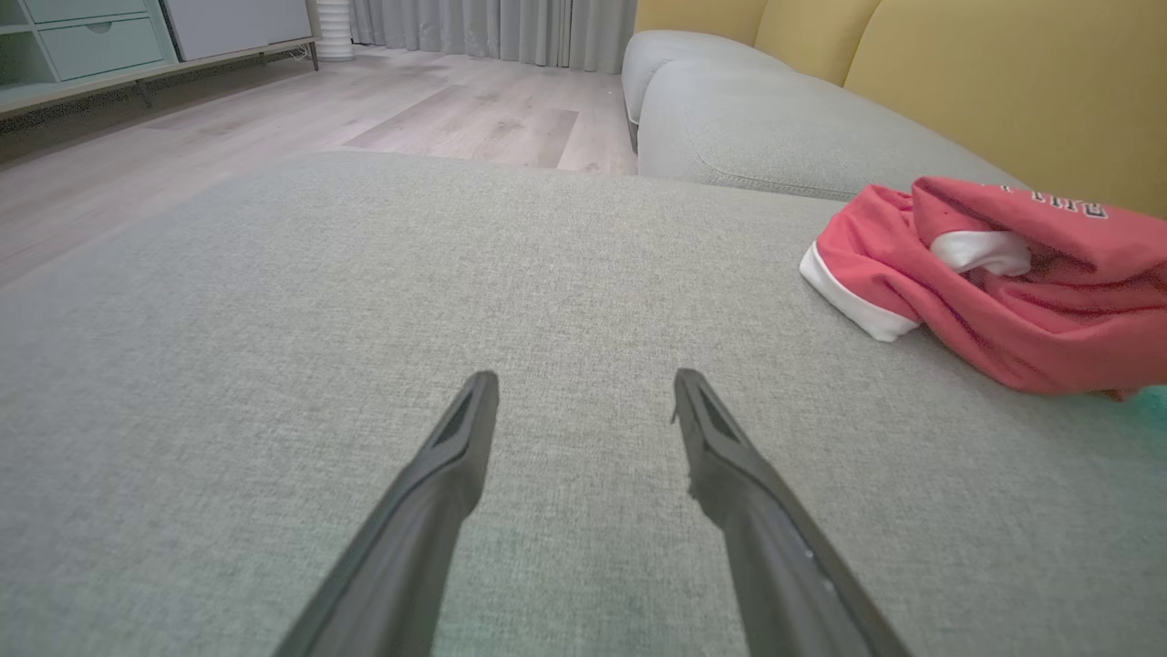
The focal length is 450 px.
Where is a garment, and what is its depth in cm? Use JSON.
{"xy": [1004, 311], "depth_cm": 17.6}
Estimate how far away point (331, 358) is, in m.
0.18
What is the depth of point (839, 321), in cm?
21.9
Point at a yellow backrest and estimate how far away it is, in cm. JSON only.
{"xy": [1004, 82], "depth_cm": 78.1}
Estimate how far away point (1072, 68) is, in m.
0.65
